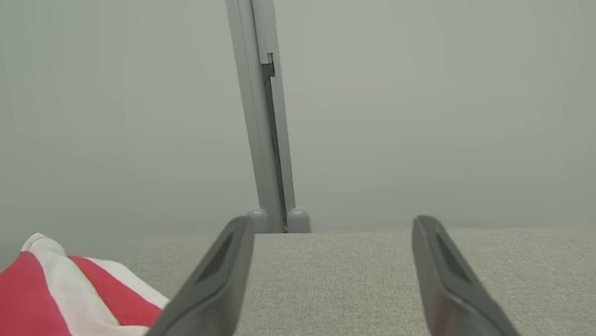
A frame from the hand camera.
i need the depth for the vertical metal post seen at (253, 46)

62.4 cm

i need the depth for the spot at pixel (374, 149)

63.8 cm

i need the depth for the spot at pixel (71, 307)

24.8 cm

i need the depth for the spot at pixel (385, 98)

60.6 cm

i need the depth for the spot at pixel (253, 146)

67.6 cm

i need the depth for the spot at pixel (77, 151)

72.5 cm

